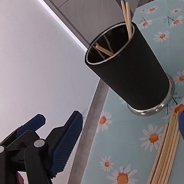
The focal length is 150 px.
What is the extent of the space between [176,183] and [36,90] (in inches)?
53.78

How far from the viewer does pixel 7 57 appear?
3.885 feet

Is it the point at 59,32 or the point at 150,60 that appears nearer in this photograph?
the point at 150,60

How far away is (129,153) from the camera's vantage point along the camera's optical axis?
0.928ft

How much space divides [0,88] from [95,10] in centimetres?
111.5

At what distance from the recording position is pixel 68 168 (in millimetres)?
1436

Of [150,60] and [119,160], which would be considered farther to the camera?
[119,160]

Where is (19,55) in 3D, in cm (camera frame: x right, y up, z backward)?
(-68.9, 30.3, -127.2)

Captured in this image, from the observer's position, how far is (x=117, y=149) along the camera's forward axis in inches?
12.20

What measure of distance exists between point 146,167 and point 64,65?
4.902 ft

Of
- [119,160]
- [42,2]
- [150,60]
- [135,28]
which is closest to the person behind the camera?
[135,28]

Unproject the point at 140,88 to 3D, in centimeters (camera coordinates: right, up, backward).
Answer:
(8.4, 0.6, -25.2)

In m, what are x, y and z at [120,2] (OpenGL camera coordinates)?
(0.213, 0.773, -1.135)

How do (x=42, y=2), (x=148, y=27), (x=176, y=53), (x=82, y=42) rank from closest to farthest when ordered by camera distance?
(x=176, y=53) → (x=148, y=27) → (x=42, y=2) → (x=82, y=42)

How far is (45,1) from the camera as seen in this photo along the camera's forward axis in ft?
4.524

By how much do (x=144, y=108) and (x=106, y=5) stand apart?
1.226 m

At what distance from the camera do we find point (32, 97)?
134.5 cm

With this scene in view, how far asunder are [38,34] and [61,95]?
2.185ft

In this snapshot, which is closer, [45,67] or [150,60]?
[150,60]

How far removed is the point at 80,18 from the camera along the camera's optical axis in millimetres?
1449

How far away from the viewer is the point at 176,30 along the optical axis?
37.2 centimetres

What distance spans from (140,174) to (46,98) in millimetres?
1319

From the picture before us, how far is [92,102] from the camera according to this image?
184.1cm
